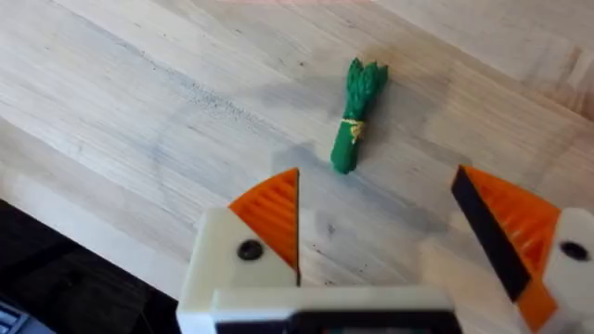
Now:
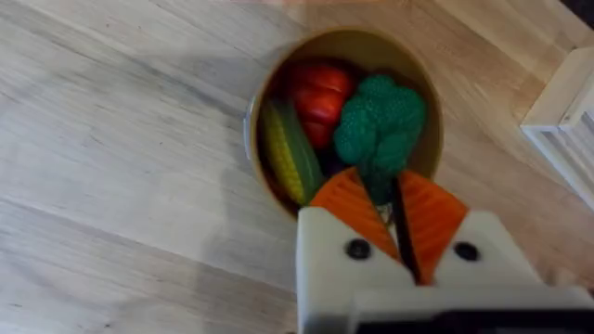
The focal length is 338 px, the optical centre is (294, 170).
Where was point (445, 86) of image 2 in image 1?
out of view
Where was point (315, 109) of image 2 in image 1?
out of view
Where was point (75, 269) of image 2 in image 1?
[289, 14]
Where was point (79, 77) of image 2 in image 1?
out of view
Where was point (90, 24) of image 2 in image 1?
out of view
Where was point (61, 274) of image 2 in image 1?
[279, 17]
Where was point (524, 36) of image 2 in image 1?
out of view
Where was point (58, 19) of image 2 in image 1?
out of view
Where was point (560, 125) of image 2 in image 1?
out of view
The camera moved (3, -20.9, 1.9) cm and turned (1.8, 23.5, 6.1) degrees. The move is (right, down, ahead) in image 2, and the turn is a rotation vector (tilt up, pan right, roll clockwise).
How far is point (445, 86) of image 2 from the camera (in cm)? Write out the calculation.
In image 1: out of view, so can't triangulate
Estimated depth ≈ 35.9 cm
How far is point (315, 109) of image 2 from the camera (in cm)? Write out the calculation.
In image 1: out of view, so can't triangulate
Estimated depth ≈ 25.1 cm
